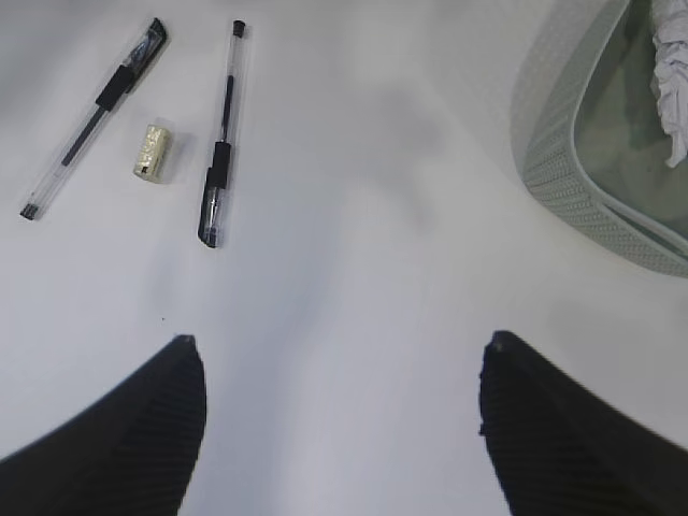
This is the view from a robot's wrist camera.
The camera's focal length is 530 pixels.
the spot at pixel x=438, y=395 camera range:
344 millimetres.
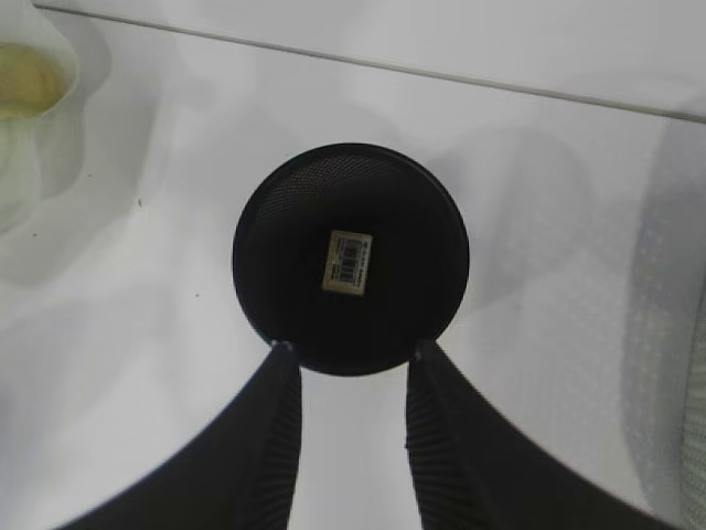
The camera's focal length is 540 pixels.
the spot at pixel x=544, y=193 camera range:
291 millimetres.
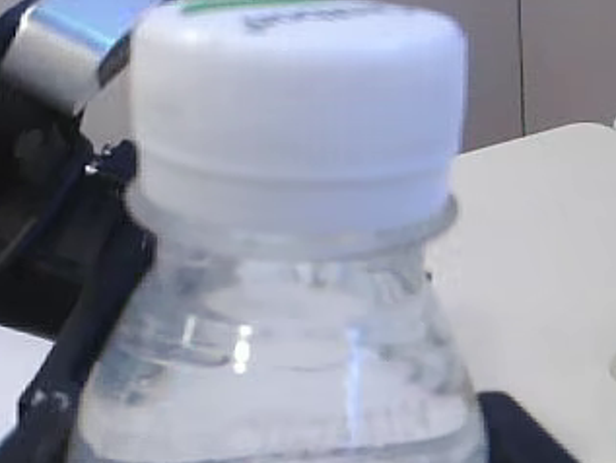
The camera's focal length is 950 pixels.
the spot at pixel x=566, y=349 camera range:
656 millimetres.
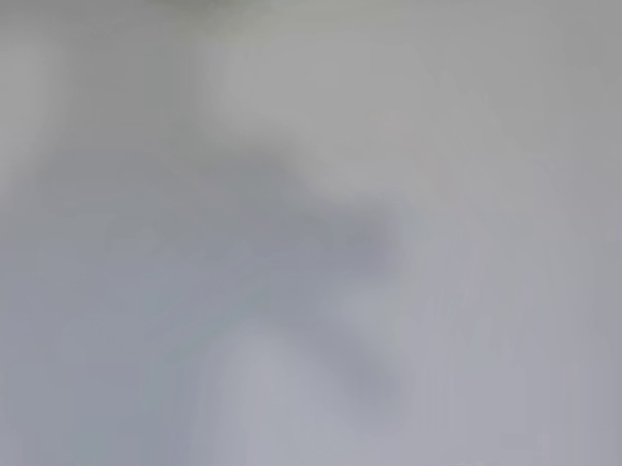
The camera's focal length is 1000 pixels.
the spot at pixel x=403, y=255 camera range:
381 millimetres.
